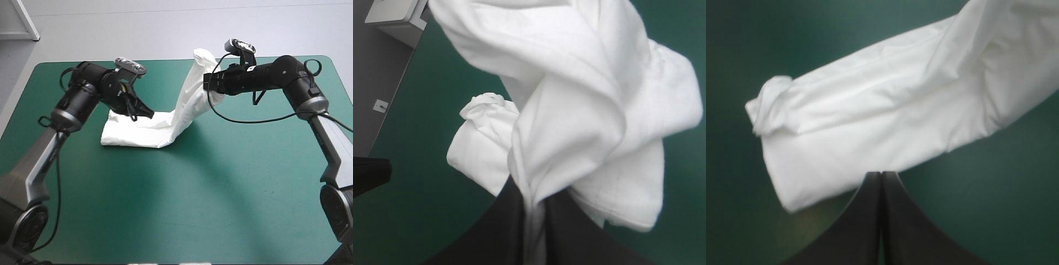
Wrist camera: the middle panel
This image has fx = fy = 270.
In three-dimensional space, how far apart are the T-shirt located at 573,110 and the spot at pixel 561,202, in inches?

The distance is about 1.3 in.

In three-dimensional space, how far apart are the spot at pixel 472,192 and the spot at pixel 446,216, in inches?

The distance is about 2.5 in.

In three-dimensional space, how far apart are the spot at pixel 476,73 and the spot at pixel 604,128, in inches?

The distance is about 17.5 in.

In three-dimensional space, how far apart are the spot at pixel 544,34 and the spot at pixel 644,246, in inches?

The distance is about 10.6 in.

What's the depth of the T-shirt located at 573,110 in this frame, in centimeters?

9.8 cm.

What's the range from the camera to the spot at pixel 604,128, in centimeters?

That's 9.7 cm.

